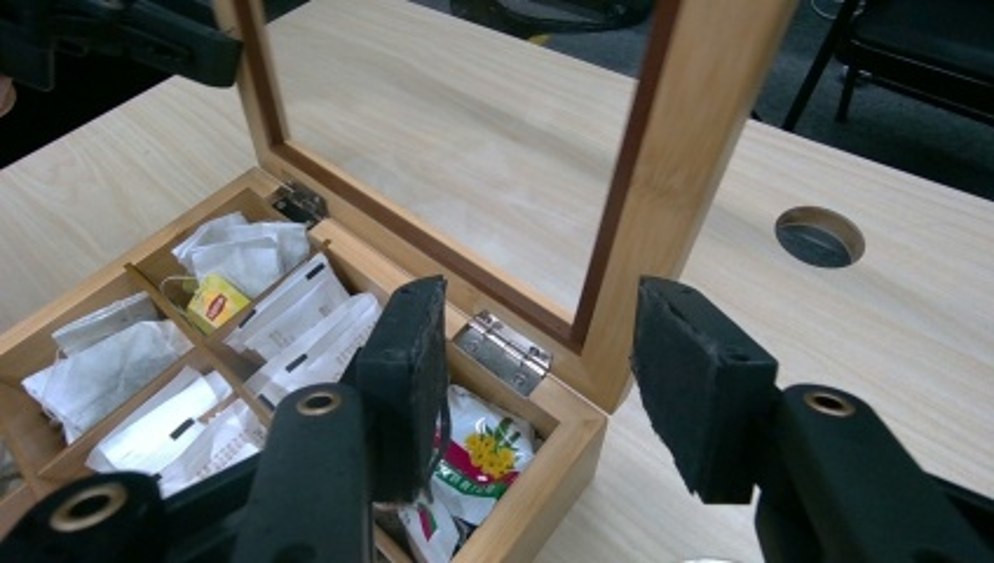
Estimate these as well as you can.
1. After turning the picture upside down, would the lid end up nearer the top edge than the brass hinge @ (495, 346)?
no
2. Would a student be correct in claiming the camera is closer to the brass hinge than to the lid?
yes
